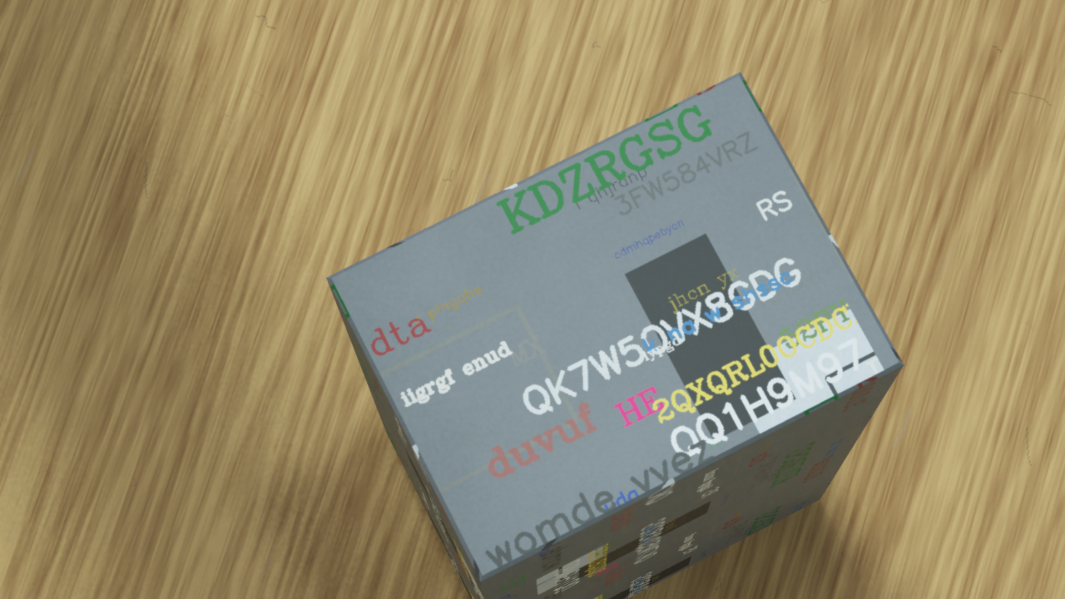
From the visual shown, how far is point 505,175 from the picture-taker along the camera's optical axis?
68.2 centimetres

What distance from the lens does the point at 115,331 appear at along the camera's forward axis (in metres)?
0.674

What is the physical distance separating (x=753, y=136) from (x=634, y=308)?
0.042m

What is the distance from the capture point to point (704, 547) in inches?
24.85

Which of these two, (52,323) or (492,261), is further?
(52,323)

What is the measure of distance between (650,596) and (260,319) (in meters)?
0.123

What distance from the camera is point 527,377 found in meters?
0.495

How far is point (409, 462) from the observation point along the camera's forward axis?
1.881 ft

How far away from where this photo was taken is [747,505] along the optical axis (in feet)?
1.937

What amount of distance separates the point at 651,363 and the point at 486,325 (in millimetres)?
32

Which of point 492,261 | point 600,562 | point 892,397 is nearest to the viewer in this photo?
point 492,261

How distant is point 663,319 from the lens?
49.8cm

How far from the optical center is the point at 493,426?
1.618ft

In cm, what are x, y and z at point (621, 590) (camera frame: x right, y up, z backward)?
(2.2, -7.0, -62.9)

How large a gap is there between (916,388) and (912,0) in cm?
10.5

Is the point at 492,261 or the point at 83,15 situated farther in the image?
the point at 83,15

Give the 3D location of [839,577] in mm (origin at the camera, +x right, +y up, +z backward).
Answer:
(77, -70, -657)

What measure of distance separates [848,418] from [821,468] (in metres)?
0.065

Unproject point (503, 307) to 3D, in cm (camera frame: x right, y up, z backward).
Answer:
(-0.6, -0.2, -49.8)

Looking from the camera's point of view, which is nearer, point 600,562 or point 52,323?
point 600,562

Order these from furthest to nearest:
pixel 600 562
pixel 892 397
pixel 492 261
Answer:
1. pixel 892 397
2. pixel 600 562
3. pixel 492 261

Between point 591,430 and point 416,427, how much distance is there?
3.3 cm

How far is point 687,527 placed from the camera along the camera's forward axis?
573mm
